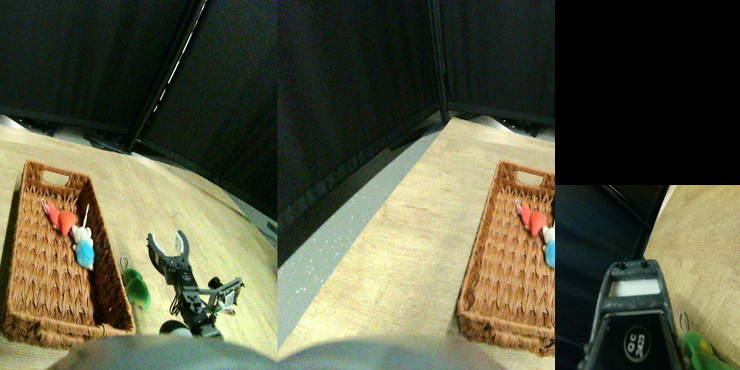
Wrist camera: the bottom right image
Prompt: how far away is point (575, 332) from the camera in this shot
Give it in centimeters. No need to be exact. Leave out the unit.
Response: 68

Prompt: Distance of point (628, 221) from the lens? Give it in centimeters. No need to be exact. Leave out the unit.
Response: 73

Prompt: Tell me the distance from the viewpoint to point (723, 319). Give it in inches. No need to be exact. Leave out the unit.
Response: 5

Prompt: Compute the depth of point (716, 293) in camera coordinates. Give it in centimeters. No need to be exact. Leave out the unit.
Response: 15

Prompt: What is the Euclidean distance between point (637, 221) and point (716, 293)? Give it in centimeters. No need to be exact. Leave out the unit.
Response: 73

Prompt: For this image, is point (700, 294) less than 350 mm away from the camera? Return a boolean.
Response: True

